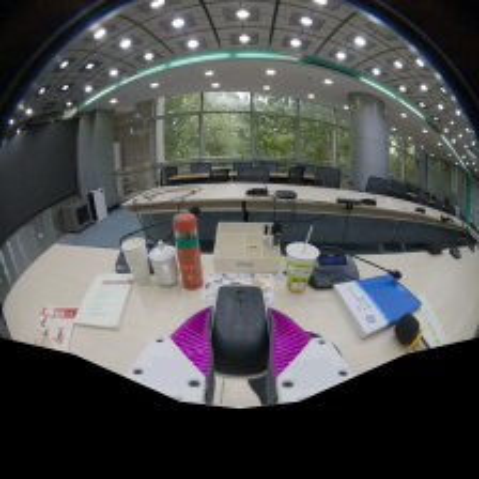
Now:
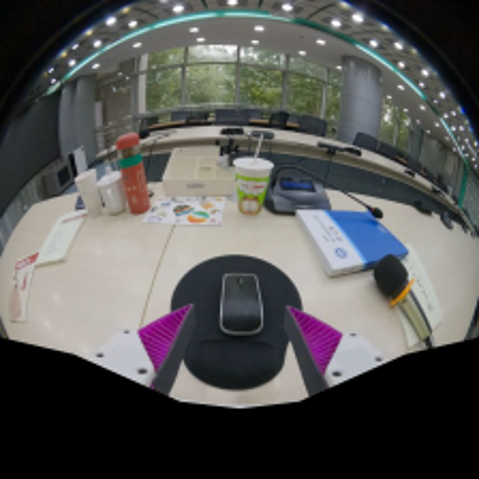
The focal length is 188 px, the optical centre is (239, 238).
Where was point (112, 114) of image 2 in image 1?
[130, 158]
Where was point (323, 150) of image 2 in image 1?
[342, 206]
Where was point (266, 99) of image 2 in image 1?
[278, 147]
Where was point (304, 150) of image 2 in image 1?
[325, 208]
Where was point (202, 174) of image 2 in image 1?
[250, 253]
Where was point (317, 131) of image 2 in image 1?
[332, 182]
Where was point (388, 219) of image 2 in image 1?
[404, 274]
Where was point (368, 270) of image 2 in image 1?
[390, 327]
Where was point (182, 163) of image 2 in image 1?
[230, 241]
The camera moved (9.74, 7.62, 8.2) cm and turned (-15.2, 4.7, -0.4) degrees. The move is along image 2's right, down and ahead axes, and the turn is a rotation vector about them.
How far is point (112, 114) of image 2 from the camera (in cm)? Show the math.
Same point in image 1: (130, 158)
Lens distortion: too large to triangulate
Depth by eye ≈ 330.1 cm
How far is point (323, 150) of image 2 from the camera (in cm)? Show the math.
Same point in image 1: (342, 206)
Lens distortion: too large to triangulate
Depth by eye ≈ 142.4 cm
